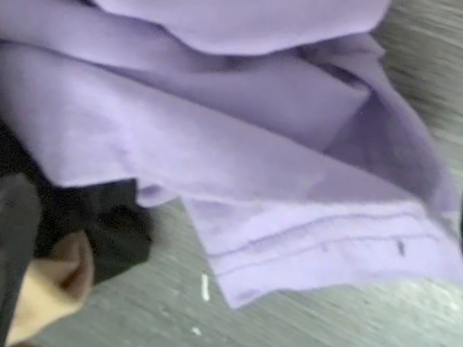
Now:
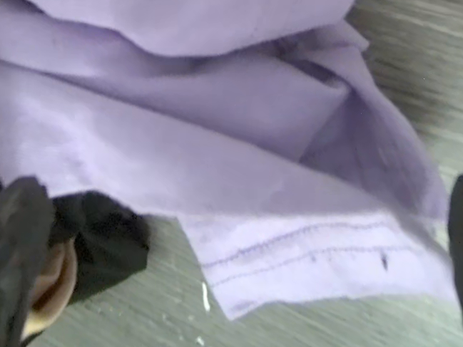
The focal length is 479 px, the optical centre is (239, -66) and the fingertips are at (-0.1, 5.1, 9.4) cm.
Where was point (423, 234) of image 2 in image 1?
[444, 223]
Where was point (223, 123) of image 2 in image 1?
[261, 118]
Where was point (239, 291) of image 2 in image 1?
[245, 280]
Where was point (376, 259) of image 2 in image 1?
[392, 246]
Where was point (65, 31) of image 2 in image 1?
[118, 25]
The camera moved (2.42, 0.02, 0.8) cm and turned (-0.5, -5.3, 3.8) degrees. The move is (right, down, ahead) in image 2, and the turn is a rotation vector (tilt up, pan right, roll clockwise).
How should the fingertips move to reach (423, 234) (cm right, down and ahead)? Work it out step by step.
Same point in image 1: (444, 223)
Lens distortion: small
With the camera's turn undone = (444, 223) rotated by (0.5, 5.3, -3.8) degrees = (517, 215)
Shift in x = 517 - 423 = 94 px
Pixels from centre = 517 - 239 = 278 px
Depth = (focal length * move right - pixels from centre * move ahead) / shift = (479 * 2.42 - 278 * 0.8) / 94 = (1159.18 - 222.4) / 94 = 936.78 / 94 = 10.0 cm
Right of the camera ~ 3.8 cm
Down from the camera ~ 5.9 cm
From the fingertips = (right, down, depth) - fingertips = (3.8, 5.9, 10.0) - (-0.1, 5.1, 9.4) = (3.9, 0.8, 0.6) cm
Is that point where the fingertips would close? maybe
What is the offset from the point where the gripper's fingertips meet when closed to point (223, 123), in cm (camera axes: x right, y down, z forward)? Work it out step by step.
Same point in image 1: (261, 118)
Lens distortion: small
With the camera's turn undone = (261, 118) rotated by (0.5, 5.3, -3.8) degrees = (318, 112)
Shift in x = 318 - 223 = 95 px
Pixels from centre = 318 - 239 = 79 px
Depth = (focal length * move right - pixels from centre * move ahead) / shift = (479 * 2.42 - 79 * 0.8) / 95 = (1159.18 - 63.2) / 95 = 1095.98 / 95 = 11.5 cm
Right of the camera ~ -0.4 cm
Down from the camera ~ 4.3 cm
From the fingertips = (right, down, depth) - fingertips = (-0.4, 4.3, 11.5) - (-0.1, 5.1, 9.4) = (-0.3, -0.8, 2.1) cm
Is that point where the fingertips would close? no
